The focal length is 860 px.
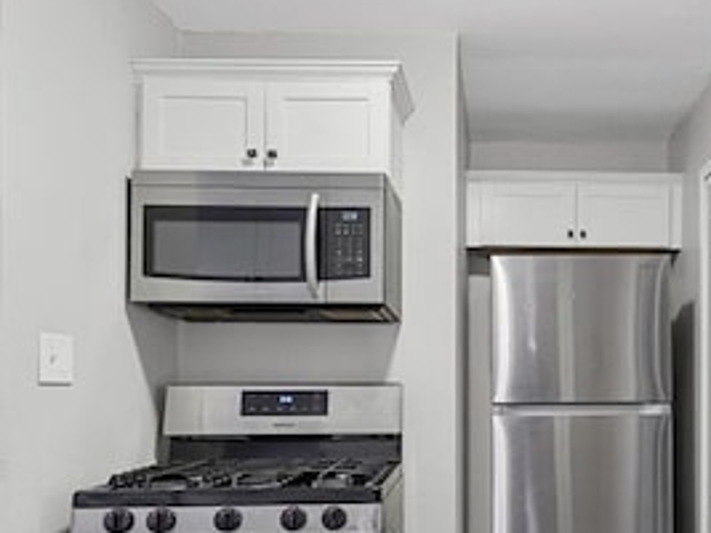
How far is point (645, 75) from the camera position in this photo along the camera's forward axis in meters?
3.61

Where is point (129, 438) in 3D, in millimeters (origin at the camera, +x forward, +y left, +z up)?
(2885, 699, -555)

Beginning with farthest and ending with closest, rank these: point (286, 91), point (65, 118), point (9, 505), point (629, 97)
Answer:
point (629, 97), point (286, 91), point (65, 118), point (9, 505)

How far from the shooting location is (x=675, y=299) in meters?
4.08

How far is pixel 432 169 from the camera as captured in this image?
10.8ft

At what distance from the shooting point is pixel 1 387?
7.15 feet

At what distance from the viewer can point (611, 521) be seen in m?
3.43

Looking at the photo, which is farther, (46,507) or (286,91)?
(286,91)

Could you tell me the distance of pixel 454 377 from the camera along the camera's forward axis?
320 centimetres

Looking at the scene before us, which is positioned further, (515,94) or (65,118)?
(515,94)

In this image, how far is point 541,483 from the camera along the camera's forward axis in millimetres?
3501

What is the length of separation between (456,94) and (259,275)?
1.07 meters

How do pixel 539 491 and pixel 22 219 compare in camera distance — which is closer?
pixel 22 219

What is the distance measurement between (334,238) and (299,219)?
126 millimetres

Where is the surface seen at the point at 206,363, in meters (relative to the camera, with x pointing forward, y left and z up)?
(3.36, 0.54, -0.37)

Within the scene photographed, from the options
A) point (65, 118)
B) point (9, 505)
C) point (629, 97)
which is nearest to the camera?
point (9, 505)

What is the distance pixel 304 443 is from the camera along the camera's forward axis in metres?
3.20

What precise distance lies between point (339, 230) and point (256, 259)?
282 millimetres

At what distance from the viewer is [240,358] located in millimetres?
3364

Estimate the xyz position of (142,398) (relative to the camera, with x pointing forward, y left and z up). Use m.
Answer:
(3.01, 0.68, -0.45)

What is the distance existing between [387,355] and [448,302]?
30 centimetres

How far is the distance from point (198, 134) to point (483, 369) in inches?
84.6

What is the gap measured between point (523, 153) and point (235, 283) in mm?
2291
